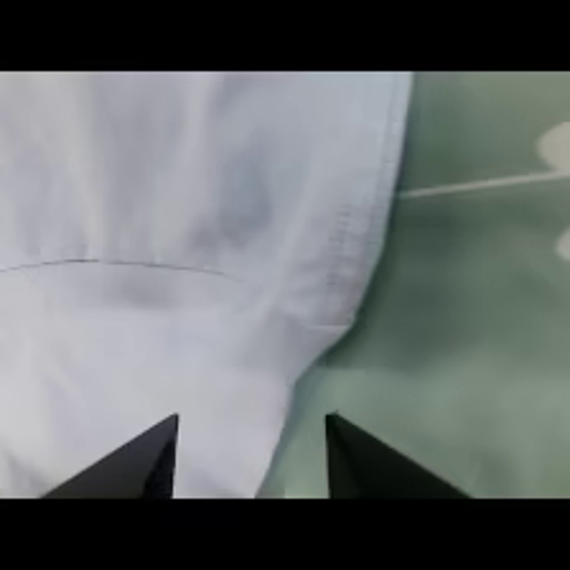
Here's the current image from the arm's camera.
distance from camera to point <469, 451>? 17.3 centimetres
How far does point <184, 370> lie from the point of view of this shot? 21.4 centimetres
Between point <204, 454> and point <433, 342>, which is at greater depth? point <204, 454>
How far apart are point <204, 454> and point <370, 171> in real space, point to point? 14.3 centimetres
